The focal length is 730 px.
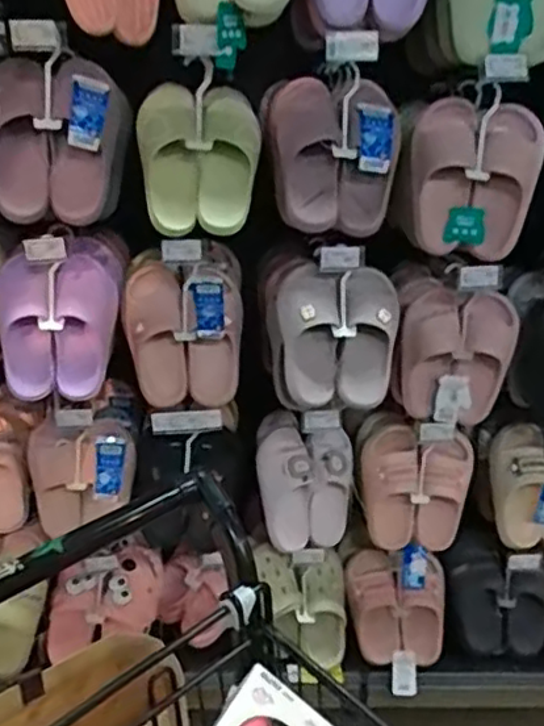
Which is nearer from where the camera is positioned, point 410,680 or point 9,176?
point 9,176

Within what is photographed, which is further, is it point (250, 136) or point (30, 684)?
point (250, 136)

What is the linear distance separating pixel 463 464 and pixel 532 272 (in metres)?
0.442

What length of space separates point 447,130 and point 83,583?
3.949 ft

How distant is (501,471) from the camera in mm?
1626

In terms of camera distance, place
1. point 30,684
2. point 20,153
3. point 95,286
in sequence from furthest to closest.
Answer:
point 95,286 → point 20,153 → point 30,684

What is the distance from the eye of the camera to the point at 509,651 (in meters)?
1.746

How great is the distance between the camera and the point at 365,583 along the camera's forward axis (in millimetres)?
1707

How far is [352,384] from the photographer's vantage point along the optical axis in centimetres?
136.5

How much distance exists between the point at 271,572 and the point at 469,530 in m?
0.520

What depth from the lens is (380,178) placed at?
50.49 inches

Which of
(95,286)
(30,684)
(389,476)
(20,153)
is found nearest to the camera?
(30,684)

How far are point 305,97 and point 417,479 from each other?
0.810 m

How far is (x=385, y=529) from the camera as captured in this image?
1649 millimetres

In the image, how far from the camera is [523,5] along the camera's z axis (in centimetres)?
127.4

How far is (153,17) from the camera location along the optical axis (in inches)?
52.42

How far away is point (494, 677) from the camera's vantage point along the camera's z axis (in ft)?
5.790

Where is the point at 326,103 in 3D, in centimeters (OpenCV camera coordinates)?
(9.9, -46.8, 135.0)

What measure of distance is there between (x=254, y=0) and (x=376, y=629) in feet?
4.342

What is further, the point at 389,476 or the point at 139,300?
the point at 389,476

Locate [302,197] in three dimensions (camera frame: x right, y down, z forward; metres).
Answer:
(0.053, -0.283, 1.276)

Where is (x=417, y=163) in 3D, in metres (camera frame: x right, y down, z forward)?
(0.260, -0.355, 1.334)

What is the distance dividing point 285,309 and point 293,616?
0.725 m
